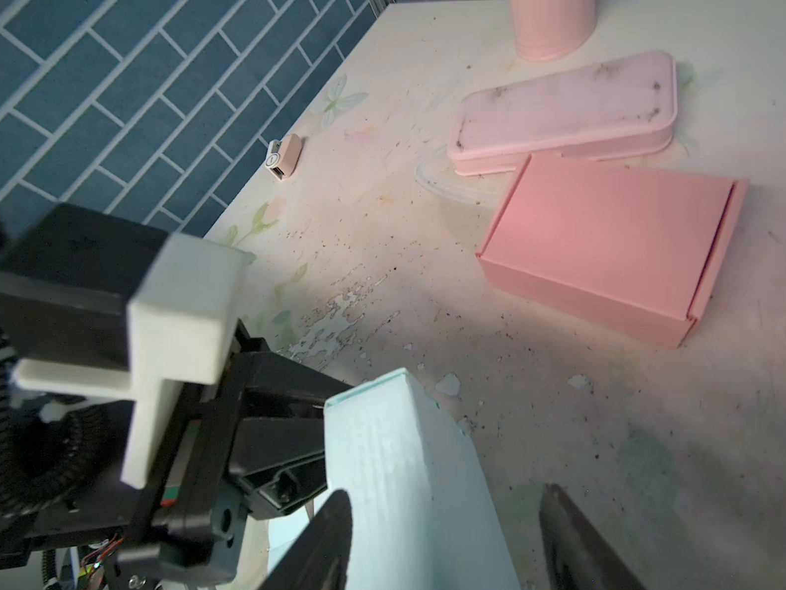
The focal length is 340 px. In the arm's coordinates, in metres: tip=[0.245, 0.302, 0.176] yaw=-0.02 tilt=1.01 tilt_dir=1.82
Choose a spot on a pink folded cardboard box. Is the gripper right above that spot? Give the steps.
Pink folded cardboard box: at (606, 247)
Going straight down, the gripper lands at: (531, 503)
Gap right in the picture ≈ 0.078 m
Gap up in the picture ≈ 0.147 m
Picture right, in the arm's axes = (cos(yaw), sin(yaw)) = (cos(-0.02), sin(-0.02)) = (1.000, -0.020)
Picture up, in the arm's axes = (-sin(yaw), cos(yaw)) = (0.020, 1.000)
Move = gap right × picture right + gap up × picture up = 0.078 × (1.000, -0.020) + 0.147 × (0.020, 1.000) = (0.081, 0.145) m
New position = tip + move = (0.245, 0.302) + (0.081, 0.145) = (0.326, 0.447) m
Length of the move = √(0.081² + 0.145²) = 0.166 m
Lined up (within 0.02 m)? 0.166 ≥ 0.02, so no
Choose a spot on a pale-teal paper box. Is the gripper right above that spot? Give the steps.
Pale-teal paper box: at (395, 465)
Going straight down, the gripper lands at: (531, 503)
Gap right in the picture ≈ -0.024 m
Gap up in the picture ≈ 0.012 m
Picture right, in the arm's axes = (cos(yaw), sin(yaw)) = (cos(-0.02), sin(-0.02)) = (1.000, -0.020)
Picture up, in the arm's axes = (-sin(yaw), cos(yaw)) = (0.020, 1.000)
Move = gap right × picture right + gap up × picture up = -0.024 × (1.000, -0.020) + 0.012 × (0.020, 1.000) = (-0.024, 0.012) m
New position = tip + move = (0.245, 0.302) + (-0.024, 0.012) = (0.221, 0.314) m
Length of the move = √((-0.024)² + 0.012²) = 0.027 m
Lined up (within 0.02 m)? 0.027 ≥ 0.02, so no
